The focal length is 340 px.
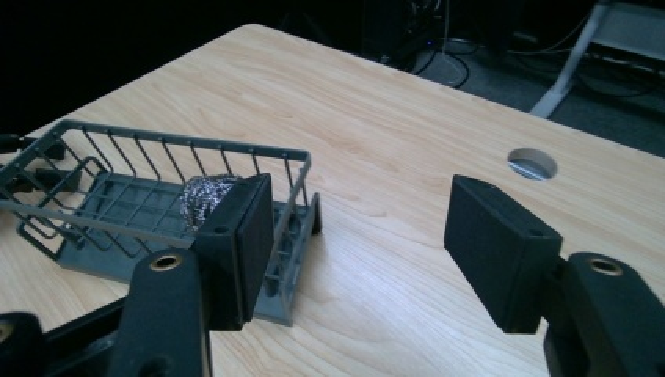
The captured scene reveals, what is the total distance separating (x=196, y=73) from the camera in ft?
1.766

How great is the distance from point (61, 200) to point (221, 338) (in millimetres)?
262

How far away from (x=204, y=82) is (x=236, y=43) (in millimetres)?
128

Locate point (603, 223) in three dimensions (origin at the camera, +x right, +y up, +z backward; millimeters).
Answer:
(246, -32, -306)

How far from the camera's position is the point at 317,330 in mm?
262

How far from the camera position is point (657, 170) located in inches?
13.52

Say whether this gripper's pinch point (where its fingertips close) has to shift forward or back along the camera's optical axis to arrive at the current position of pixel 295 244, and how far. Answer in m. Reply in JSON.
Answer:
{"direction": "forward", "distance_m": 0.151}

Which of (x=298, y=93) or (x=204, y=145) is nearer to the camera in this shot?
(x=204, y=145)

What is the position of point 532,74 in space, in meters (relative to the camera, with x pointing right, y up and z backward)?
(0.954, 0.540, -1.611)

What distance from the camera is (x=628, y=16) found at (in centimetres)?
120.7

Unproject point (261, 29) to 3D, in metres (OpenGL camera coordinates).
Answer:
(-0.132, 0.296, -0.632)

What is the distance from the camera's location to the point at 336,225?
325 mm

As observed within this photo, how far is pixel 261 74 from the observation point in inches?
20.59

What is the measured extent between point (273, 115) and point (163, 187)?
0.179 meters

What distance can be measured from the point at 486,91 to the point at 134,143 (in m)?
1.510

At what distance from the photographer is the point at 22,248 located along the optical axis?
1.089 feet

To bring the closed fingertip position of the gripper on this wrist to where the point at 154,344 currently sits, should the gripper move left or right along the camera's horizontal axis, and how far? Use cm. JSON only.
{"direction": "left", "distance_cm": 3.4}

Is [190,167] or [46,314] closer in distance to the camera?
[46,314]

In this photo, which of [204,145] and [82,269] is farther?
[82,269]

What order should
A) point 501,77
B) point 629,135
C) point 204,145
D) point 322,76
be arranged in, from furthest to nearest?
point 501,77 > point 629,135 > point 322,76 > point 204,145

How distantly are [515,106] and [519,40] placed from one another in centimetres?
61.1

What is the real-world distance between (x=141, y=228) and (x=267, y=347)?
0.150 meters

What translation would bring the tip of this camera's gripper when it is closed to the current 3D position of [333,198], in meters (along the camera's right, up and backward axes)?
(-0.007, -0.004, -0.236)

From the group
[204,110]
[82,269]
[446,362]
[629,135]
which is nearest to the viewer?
[446,362]

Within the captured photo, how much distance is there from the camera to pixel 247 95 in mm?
488

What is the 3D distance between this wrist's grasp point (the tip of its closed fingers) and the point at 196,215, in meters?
0.151

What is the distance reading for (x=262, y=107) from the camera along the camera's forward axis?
464 mm
